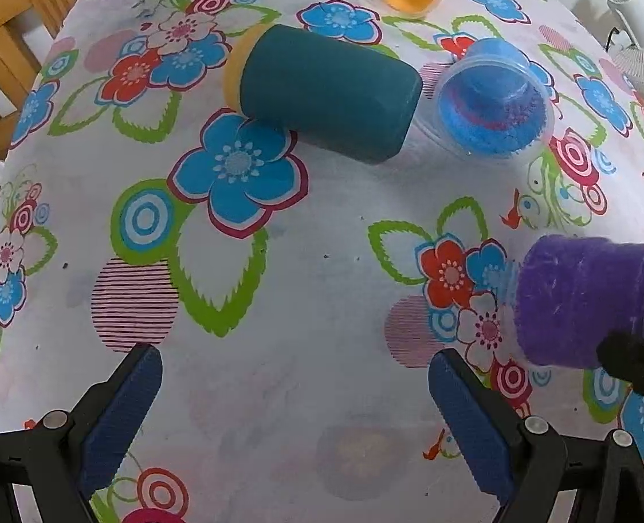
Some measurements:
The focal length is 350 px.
(1) Quick one: the surface at (446, 456) nearer the lens than the surface at (247, 101)?
Solution: Yes
(2) Looking at this photo, what's the depth of the surface at (420, 408), in centimetres?
Solution: The distance between the camera and the surface at (420, 408) comes out to 16.6 cm.
(3) Would you say the surface at (255, 188) or the surface at (317, 70) is farther from the camera?
Solution: Checking the surface at (255, 188) against the surface at (317, 70), the farther from the camera turns out to be the surface at (255, 188).
(4) closer one? the surface at (97, 39) / the surface at (571, 146)
Solution: In this photo, of the surface at (97, 39) and the surface at (571, 146), the one closer to the camera is the surface at (571, 146).
(5) Report the point-to-point distance between the surface at (97, 39) and the surface at (317, 70). Use centimetres.
Solution: The straight-line distance between the surface at (97, 39) and the surface at (317, 70) is 28.6 cm.
